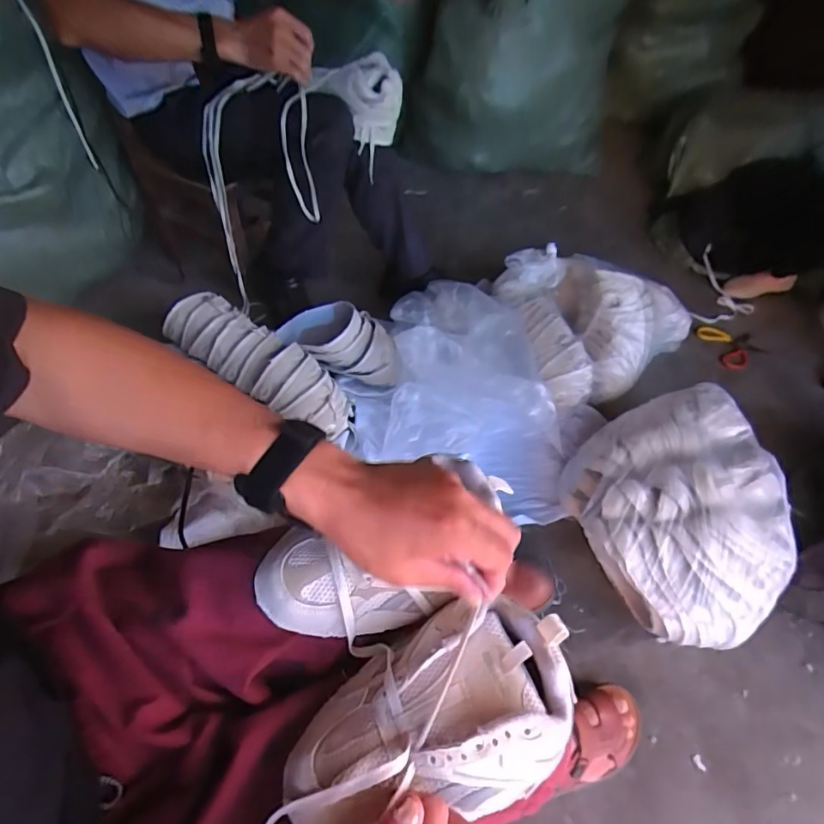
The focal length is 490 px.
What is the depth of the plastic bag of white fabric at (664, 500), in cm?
89.9
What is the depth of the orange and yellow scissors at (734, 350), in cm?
131.3
